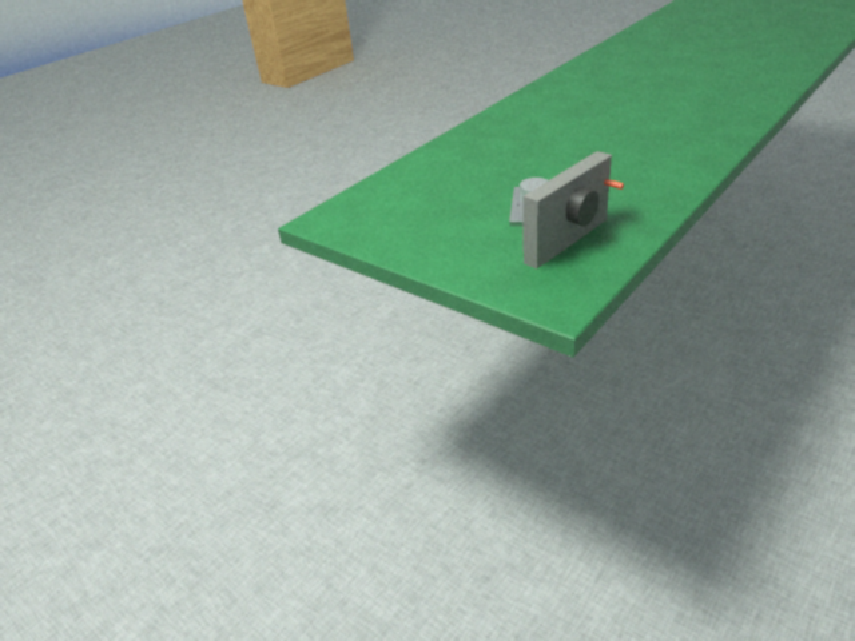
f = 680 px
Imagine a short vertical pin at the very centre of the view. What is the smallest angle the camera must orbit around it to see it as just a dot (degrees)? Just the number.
53
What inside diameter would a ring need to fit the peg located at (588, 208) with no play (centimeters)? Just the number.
5
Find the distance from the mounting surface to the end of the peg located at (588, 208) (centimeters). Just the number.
2
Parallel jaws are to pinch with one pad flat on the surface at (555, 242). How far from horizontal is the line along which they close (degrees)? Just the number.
0
